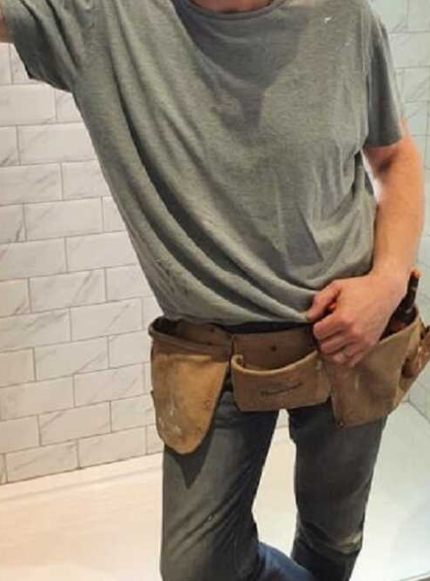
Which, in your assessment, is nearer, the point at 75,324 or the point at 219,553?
the point at 219,553

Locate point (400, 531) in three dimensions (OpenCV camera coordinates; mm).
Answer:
(471, 607, 2081)

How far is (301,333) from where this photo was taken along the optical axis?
1223 millimetres

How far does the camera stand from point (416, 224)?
4.27ft

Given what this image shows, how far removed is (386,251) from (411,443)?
130 cm

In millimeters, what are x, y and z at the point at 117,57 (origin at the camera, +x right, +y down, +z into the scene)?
(-129, -309, 1072)

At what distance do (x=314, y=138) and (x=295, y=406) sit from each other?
408 millimetres

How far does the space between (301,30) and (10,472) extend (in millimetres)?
1624

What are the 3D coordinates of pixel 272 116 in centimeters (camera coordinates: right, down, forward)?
(8, -24, 113)

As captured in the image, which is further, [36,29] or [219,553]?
[219,553]

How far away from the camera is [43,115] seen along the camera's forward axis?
202 centimetres

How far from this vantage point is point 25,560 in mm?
2061

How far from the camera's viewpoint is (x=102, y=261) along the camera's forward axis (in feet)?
7.22

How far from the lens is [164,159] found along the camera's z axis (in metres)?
1.11

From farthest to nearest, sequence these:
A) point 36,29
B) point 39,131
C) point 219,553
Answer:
point 39,131, point 219,553, point 36,29

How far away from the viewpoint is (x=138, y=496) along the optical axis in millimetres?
2280

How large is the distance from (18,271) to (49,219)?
6.2 inches

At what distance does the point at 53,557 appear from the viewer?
207 centimetres

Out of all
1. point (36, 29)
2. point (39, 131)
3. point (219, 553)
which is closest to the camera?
point (36, 29)

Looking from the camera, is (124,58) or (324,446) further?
(324,446)

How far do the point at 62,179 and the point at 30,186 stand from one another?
81mm

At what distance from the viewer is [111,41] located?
107cm

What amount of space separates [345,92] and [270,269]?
0.28m
